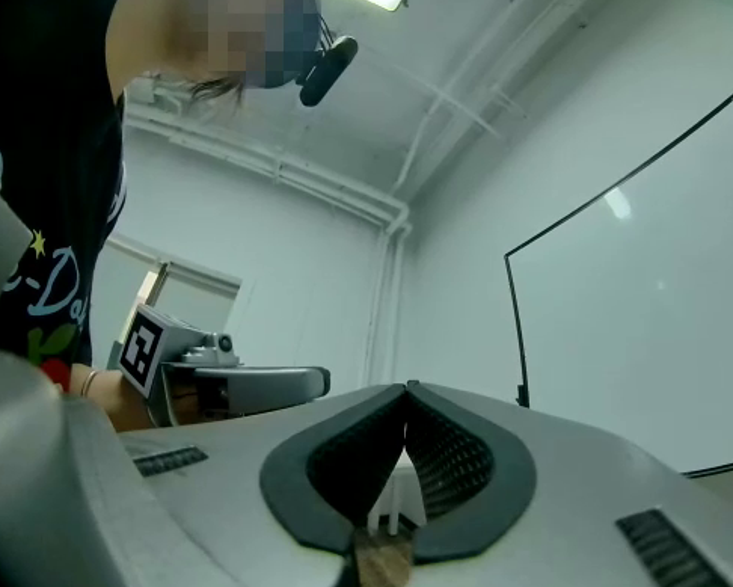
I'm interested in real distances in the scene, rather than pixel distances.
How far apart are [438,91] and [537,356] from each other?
160.7 centimetres

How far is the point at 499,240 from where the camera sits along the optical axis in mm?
1169

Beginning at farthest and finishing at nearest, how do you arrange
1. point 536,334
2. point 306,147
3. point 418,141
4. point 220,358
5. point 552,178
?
point 306,147
point 418,141
point 552,178
point 536,334
point 220,358

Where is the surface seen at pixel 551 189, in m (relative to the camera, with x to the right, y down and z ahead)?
(0.939, -0.531, 0.862)

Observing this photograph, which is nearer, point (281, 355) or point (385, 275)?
point (281, 355)

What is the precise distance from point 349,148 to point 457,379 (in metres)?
2.27

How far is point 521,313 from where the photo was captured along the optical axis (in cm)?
66.8

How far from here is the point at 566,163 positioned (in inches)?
30.36

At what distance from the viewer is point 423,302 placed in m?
1.83

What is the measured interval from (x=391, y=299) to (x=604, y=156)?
170.9cm

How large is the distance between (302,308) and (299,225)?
0.71 metres

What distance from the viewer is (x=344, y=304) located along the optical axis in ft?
5.82

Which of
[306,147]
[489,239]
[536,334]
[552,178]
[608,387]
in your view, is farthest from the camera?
[306,147]

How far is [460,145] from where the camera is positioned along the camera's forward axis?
1762mm

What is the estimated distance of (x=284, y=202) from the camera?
1891 millimetres

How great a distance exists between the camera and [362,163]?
220.1cm

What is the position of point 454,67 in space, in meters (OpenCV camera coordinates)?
(0.602, -1.742, 1.179)

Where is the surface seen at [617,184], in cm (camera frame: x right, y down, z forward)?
(70.4, -30.0, 36.6)

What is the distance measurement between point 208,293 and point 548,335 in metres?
1.91

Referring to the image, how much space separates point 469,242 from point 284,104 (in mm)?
2108

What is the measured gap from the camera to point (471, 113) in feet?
3.77

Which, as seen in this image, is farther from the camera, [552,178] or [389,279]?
[389,279]

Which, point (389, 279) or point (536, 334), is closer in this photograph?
point (536, 334)
